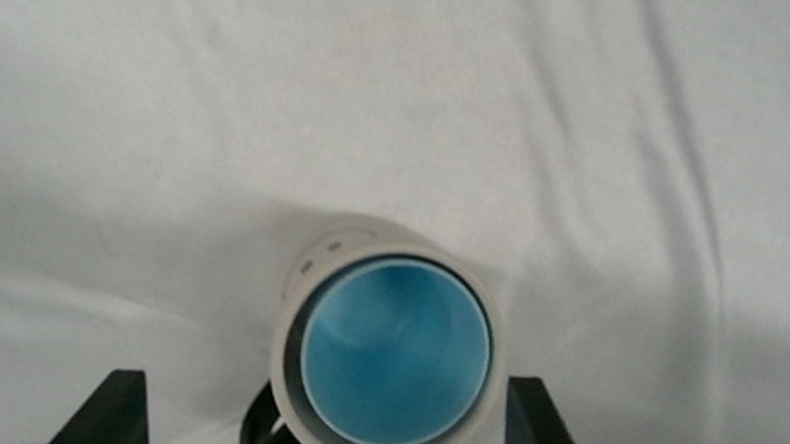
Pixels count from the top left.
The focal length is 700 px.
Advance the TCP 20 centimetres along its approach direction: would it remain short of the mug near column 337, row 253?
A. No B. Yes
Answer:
A. No
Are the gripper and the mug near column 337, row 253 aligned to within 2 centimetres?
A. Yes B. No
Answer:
A. Yes
